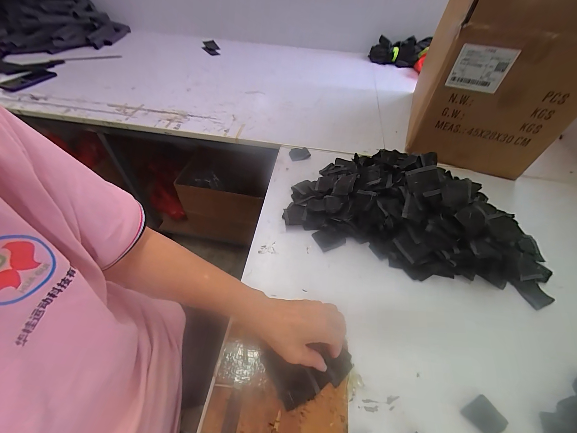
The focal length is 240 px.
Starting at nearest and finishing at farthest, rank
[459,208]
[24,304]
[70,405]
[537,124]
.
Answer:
[24,304]
[70,405]
[459,208]
[537,124]

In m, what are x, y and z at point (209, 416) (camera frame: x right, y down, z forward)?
(-0.100, 0.252, 0.307)

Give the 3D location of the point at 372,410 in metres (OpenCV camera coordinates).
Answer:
(0.111, 0.257, 0.323)

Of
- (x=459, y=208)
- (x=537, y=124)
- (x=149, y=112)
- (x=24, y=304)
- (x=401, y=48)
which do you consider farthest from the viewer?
(x=401, y=48)

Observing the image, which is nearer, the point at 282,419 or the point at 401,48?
the point at 282,419

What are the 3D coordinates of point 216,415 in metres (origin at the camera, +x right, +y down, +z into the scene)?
(-0.091, 0.251, 0.307)

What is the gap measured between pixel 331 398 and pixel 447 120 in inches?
25.60

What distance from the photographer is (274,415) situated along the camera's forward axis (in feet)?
1.009

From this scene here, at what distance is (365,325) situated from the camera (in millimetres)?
393

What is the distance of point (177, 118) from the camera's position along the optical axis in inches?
30.87

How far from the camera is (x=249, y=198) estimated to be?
3.123ft

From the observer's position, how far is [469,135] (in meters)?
0.611

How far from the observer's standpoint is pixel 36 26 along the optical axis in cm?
108.9

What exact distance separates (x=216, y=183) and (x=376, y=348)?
91.0 centimetres

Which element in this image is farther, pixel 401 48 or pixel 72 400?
pixel 401 48

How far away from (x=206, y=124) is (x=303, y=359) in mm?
724

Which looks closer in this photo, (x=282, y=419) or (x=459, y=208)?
(x=282, y=419)

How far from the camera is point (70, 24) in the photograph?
1145 mm

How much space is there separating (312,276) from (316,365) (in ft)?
0.515

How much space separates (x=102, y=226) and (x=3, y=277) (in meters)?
0.092

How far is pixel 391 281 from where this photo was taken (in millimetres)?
444

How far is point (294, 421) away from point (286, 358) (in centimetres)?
9.0

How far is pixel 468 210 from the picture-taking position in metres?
0.402
